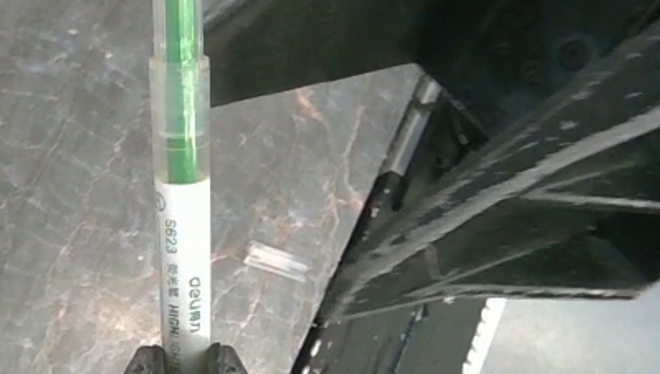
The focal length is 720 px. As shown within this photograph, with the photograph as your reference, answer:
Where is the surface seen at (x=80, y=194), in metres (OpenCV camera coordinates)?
(-0.139, 0.003, 0.384)

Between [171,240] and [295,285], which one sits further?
[295,285]

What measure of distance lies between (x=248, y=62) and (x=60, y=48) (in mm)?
289

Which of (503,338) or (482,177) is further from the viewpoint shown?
(503,338)

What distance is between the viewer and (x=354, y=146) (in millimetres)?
502

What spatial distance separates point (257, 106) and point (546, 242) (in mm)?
333

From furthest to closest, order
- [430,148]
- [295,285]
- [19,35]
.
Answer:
[430,148], [295,285], [19,35]

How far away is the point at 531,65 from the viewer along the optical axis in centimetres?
17.4

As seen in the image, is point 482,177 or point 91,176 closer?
point 482,177

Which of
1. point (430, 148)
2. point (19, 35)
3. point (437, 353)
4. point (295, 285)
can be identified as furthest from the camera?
point (430, 148)

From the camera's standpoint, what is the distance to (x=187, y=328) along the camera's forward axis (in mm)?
130

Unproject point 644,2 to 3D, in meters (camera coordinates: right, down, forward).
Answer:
(0.060, -0.035, 0.157)

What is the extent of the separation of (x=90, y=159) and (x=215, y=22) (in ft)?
0.920

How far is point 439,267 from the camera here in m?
0.125

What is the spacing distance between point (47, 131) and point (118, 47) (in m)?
0.070

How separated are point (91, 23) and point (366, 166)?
203 millimetres

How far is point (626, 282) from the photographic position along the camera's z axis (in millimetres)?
158

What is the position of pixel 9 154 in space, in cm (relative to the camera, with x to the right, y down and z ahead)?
(-17.3, -1.9, 36.6)

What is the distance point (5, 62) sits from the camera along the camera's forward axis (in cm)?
37.6

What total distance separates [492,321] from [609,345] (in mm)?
124

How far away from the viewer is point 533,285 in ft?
0.478

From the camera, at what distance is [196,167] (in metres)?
0.122

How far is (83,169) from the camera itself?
1.274 feet
